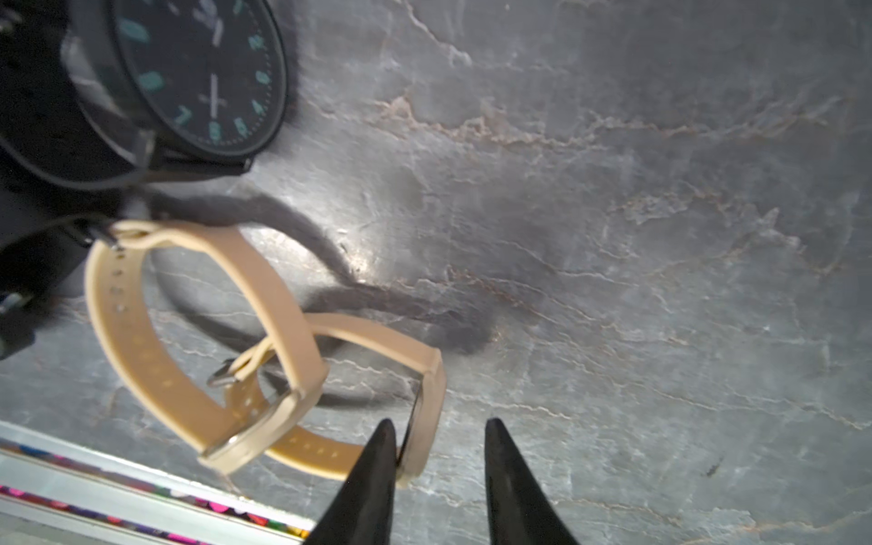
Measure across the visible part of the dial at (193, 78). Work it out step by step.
Actual span ≈ 3.4 cm
Opposite edges: (132, 78), (285, 78)
Span in the image = 285 - 132 = 153 px
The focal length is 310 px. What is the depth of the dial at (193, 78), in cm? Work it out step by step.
Distance = focal length * actual span / span in the image = 310 * 3.4 / 153 = 6.9 cm
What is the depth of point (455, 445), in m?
0.13
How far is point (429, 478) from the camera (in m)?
0.14
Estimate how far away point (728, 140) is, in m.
0.09
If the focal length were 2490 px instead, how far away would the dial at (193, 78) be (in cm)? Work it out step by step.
Distance = focal length * actual span / span in the image = 2490 * 3.4 / 153 = 55.3 cm
